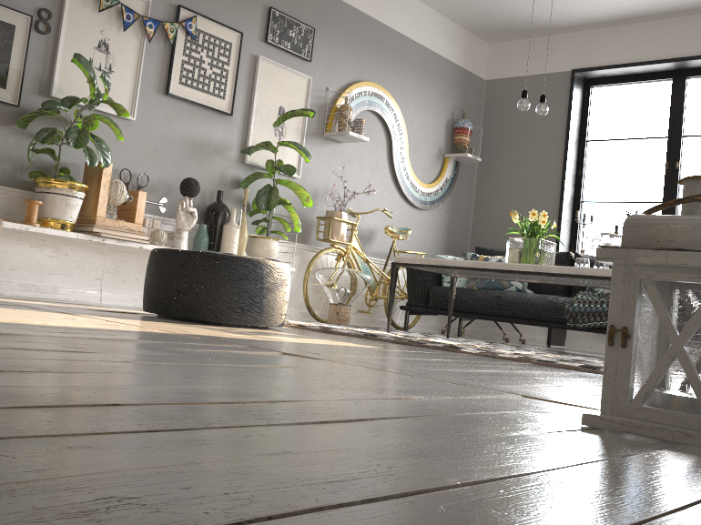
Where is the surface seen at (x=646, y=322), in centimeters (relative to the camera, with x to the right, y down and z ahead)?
(53, 11, 147)

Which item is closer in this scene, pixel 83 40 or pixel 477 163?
pixel 83 40

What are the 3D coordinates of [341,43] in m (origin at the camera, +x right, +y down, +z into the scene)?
(-0.07, -1.79, 6.52)

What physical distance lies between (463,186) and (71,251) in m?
4.40

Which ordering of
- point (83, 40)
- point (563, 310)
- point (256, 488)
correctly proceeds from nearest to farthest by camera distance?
1. point (256, 488)
2. point (83, 40)
3. point (563, 310)

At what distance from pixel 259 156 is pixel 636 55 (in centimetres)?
373

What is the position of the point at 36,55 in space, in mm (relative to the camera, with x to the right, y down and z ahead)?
(-1790, -1184, 4486)

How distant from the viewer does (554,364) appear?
3624mm

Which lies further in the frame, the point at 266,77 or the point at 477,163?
the point at 477,163

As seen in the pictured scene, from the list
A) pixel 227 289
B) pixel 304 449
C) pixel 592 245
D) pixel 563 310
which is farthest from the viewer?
pixel 592 245

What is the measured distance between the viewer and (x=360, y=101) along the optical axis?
6.68 m

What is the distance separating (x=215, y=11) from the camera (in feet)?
18.0

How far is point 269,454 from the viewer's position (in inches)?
34.1

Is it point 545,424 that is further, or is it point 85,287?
point 85,287

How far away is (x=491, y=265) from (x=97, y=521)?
4220 mm

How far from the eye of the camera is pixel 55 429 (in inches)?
33.3

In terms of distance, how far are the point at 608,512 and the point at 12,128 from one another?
170 inches

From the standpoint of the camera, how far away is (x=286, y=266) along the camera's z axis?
401cm

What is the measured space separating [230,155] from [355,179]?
4.61 feet

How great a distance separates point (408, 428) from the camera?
1.18m

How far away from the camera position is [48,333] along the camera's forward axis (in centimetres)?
210

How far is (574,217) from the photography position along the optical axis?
773cm

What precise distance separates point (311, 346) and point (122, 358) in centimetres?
136
